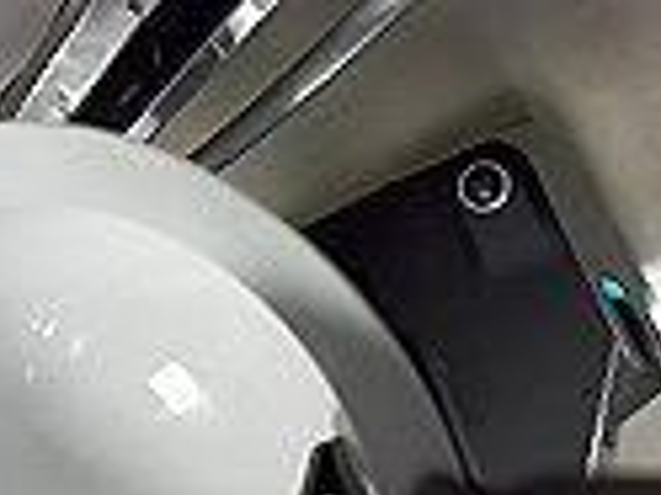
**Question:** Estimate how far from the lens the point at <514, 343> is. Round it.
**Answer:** About 52cm

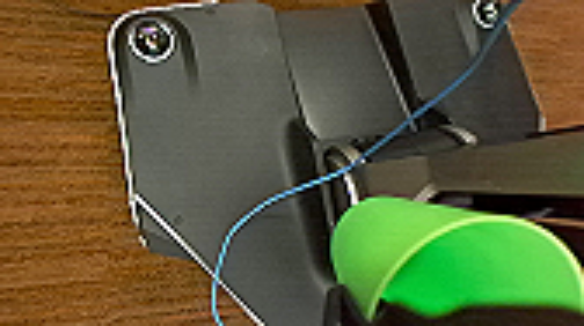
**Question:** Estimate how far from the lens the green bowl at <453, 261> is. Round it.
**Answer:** About 17cm

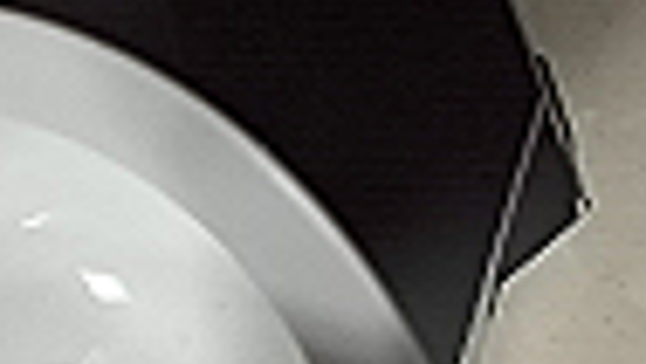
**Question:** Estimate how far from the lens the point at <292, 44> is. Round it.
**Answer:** About 42cm

